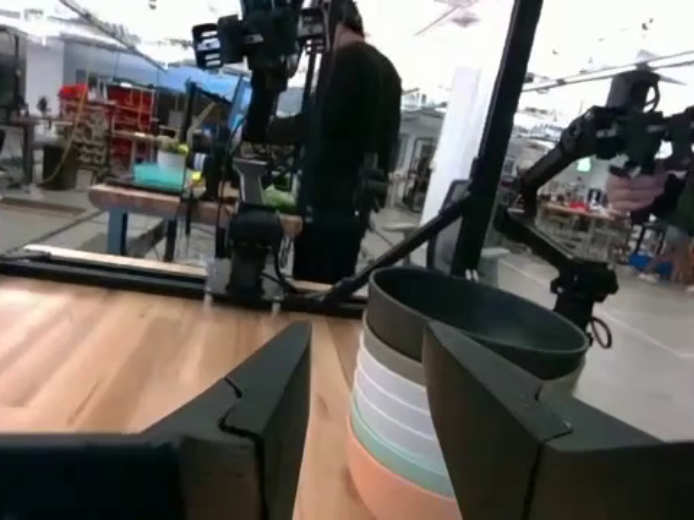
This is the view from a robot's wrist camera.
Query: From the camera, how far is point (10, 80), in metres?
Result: 4.763 metres
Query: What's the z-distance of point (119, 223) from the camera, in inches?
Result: 66.9 inches
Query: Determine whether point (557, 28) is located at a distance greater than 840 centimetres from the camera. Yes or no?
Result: No
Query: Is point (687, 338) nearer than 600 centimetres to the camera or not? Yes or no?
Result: Yes
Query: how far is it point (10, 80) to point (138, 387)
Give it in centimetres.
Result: 578.9 centimetres
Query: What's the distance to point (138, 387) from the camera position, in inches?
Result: 18.3 inches
